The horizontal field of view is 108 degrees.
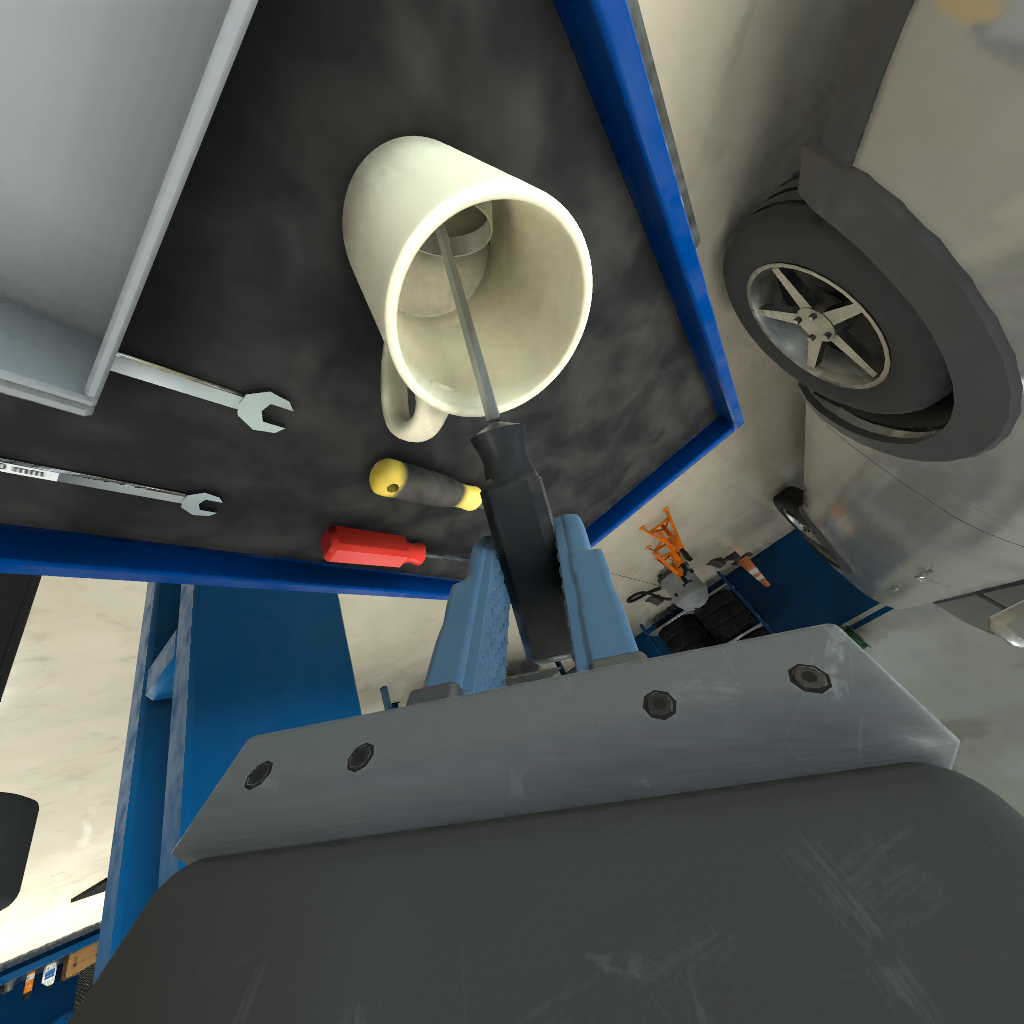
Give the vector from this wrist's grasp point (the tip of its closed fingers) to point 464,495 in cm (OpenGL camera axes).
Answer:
(-4.9, 2.8, -16.6)

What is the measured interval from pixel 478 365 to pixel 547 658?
113mm

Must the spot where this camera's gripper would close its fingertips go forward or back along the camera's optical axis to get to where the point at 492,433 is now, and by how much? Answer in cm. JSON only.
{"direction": "back", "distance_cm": 1.9}

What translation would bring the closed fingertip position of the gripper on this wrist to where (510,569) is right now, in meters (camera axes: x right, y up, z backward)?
(-0.009, -0.007, 0.018)

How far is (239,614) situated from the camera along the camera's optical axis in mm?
752

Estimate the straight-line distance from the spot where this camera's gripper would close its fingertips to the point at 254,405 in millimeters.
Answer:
174

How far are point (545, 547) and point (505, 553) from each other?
0.015m

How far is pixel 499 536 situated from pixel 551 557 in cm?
2.0

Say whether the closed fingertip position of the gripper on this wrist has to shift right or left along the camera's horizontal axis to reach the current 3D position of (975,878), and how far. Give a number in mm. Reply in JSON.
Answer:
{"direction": "right", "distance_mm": 33}

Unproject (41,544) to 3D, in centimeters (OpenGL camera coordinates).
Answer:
(-26.2, -1.8, -20.6)

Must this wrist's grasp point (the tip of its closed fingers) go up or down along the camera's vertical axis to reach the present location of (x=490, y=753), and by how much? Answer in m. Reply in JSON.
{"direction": "down", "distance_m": 0.023}

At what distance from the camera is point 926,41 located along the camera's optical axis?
52.0 cm

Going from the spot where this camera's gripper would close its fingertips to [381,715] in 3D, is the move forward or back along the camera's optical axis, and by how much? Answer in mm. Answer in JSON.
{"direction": "back", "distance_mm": 84}

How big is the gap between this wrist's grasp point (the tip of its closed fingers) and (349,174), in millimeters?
175

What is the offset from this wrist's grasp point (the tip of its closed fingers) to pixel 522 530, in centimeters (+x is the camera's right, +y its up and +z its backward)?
(-0.4, 0.7, 2.0)

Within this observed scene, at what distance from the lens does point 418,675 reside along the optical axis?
2942 millimetres

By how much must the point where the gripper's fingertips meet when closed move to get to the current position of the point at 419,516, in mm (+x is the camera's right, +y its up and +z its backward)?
(-93, 10, -187)

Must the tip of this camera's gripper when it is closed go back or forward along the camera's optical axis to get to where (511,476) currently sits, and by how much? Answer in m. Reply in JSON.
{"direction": "back", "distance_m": 0.018}

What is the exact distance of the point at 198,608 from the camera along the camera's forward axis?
0.708 meters

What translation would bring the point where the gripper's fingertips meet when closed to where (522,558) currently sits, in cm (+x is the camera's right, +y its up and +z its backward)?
(-0.4, -0.3, 1.9)
